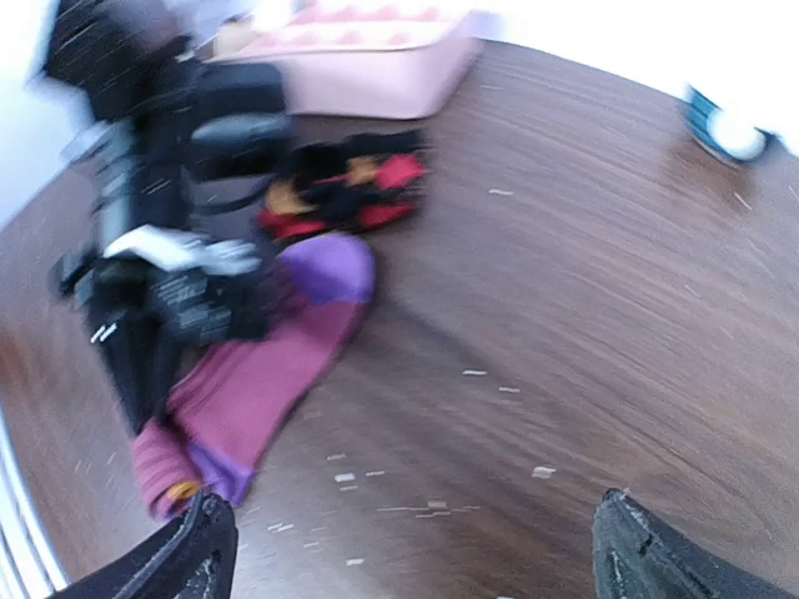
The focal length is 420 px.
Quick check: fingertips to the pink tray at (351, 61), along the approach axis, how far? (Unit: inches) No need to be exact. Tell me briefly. 13 inches.
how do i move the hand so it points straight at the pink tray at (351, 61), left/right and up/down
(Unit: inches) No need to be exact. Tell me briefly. It needs 2 inches left and 6 inches up.
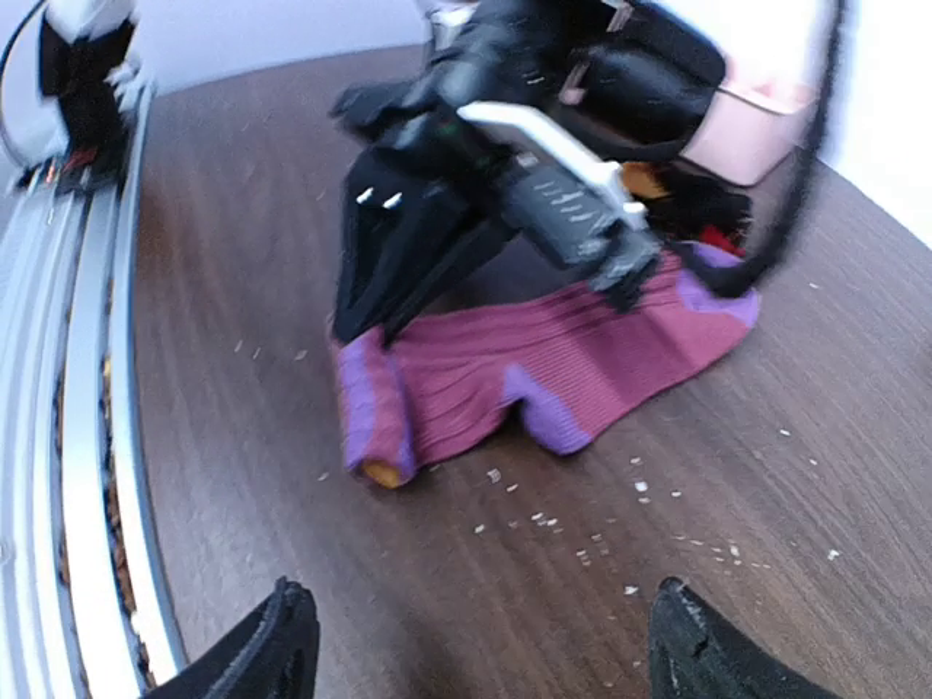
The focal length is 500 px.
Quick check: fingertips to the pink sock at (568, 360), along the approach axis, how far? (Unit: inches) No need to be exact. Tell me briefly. 6 inches.
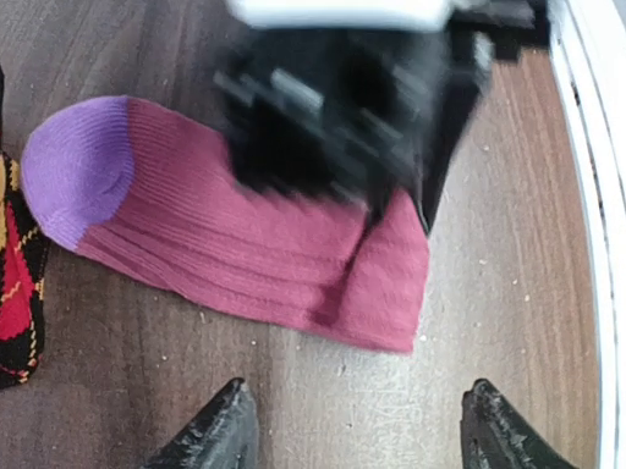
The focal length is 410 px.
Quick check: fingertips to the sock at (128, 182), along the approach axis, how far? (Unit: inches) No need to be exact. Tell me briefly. 3 inches.
